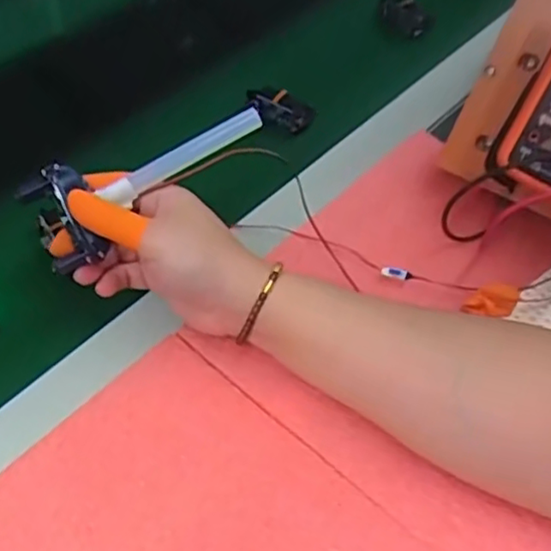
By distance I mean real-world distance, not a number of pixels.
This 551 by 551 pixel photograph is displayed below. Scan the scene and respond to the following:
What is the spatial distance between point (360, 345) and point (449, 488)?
0.09m

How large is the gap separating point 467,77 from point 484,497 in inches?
14.67

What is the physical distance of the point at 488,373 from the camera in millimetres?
332

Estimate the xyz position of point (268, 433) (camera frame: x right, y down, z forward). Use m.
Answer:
(-0.004, 0.088, 0.353)

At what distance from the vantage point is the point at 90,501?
12.52 inches

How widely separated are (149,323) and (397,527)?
0.595 ft

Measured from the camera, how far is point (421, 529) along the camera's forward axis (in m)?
0.33

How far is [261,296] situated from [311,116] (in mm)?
220

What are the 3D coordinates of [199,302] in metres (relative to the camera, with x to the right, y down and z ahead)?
(-0.042, 0.015, 0.350)

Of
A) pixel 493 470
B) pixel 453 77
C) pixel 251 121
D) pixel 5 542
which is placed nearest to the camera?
pixel 5 542

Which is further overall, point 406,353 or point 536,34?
point 536,34

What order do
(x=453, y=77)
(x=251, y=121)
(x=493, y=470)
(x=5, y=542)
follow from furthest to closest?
(x=453, y=77), (x=251, y=121), (x=493, y=470), (x=5, y=542)

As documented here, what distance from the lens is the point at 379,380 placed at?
1.116ft

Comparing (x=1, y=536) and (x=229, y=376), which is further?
(x=229, y=376)

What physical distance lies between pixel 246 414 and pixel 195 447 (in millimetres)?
35

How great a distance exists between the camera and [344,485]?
0.34 m

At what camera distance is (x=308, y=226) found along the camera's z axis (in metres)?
0.43

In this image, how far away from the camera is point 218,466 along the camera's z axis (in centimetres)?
33.6

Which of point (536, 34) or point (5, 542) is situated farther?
point (536, 34)

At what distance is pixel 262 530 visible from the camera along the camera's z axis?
318 mm

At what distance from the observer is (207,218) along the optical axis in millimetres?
361

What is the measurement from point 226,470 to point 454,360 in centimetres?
13.3

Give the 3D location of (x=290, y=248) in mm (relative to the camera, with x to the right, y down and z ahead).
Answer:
(10, -18, 441)
